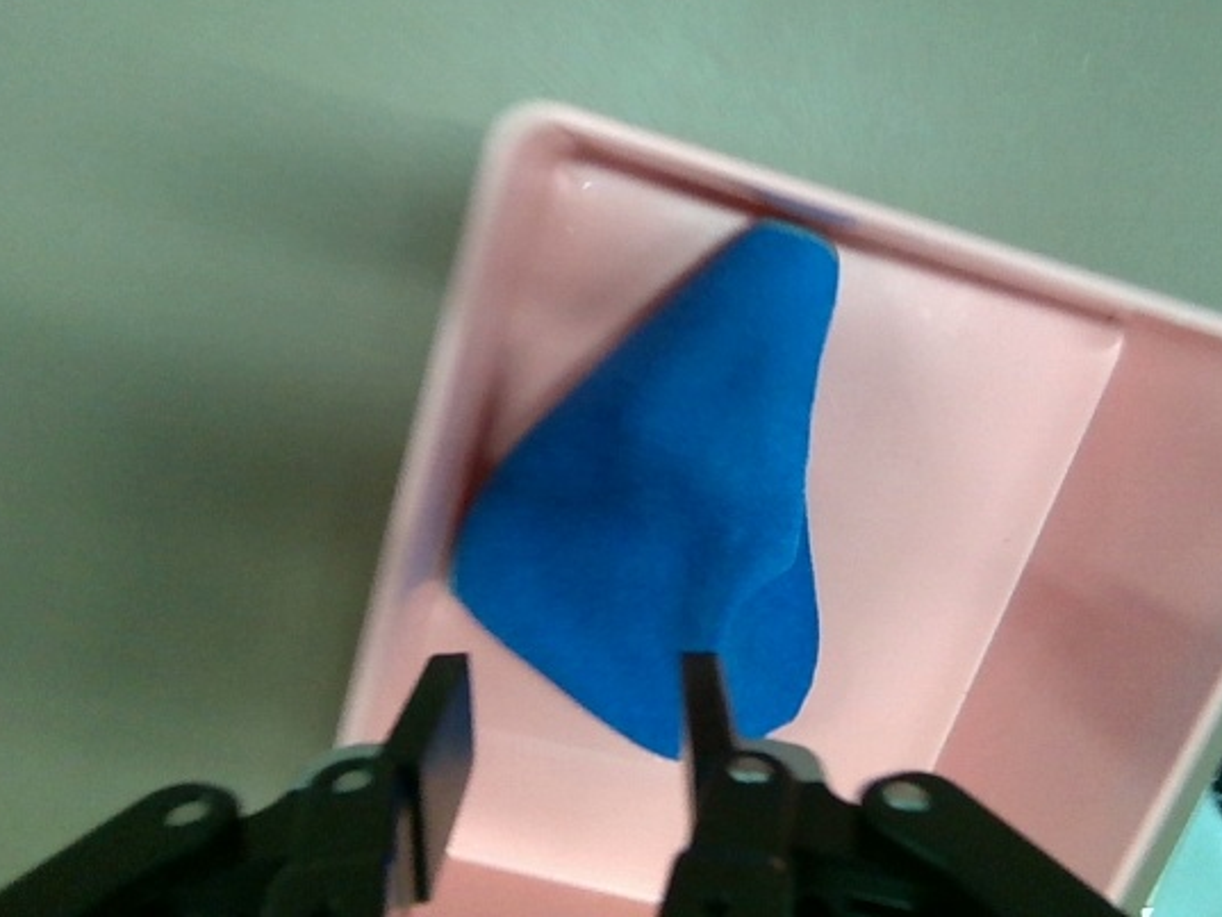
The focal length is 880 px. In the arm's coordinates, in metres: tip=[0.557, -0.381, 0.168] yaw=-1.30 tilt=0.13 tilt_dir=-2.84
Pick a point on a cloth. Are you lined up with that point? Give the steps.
Cloth: pixel (663, 499)
Spot straight below the gripper: (594, 456)
Offset right in the image ≈ 0.022 m
Offset up in the image ≈ -0.009 m
Image right, in the arm's axes = (cos(yaw), sin(yaw)) = (cos(-1.30), sin(-1.30)) = (0.267, -0.964)
Image up, in the arm's axes = (-sin(yaw), cos(yaw)) = (0.964, 0.267)
Move = offset right * image right + offset up * image up = 0.022 * (0.267, -0.964) + (-0.009) * (0.964, 0.267) = (-0.003, -0.024) m
Target = tip + move = (0.557, -0.381) + (-0.003, -0.024) = (0.554, -0.405) m
Distance to move = sqrt((-0.003)^2 + (-0.024)^2) = 0.024 m
Lined up (within 0.02 m)? 0.024 >= 0.02, so no
